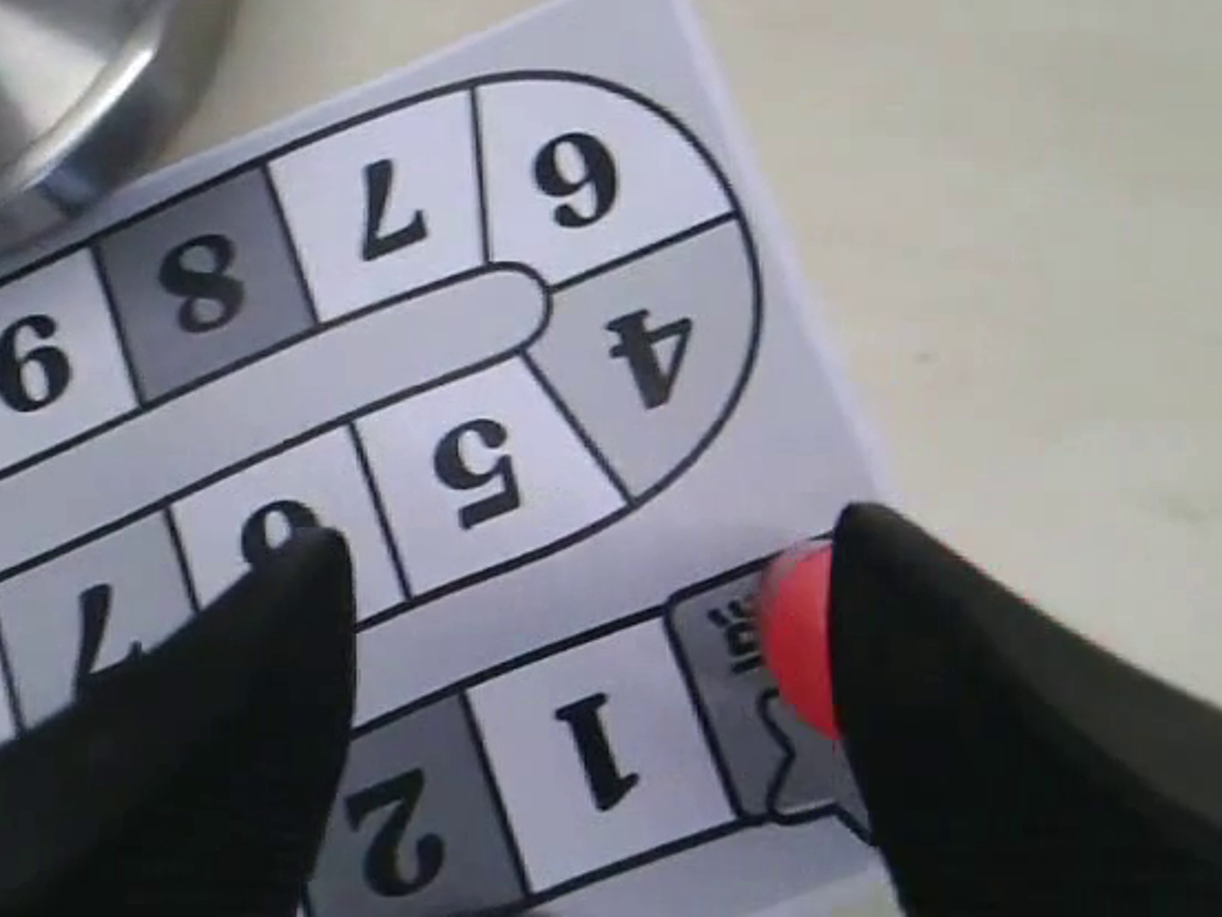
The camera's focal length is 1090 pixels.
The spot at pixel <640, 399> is 0.0 cm above the tabletop.
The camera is 24.8 cm above the tabletop.
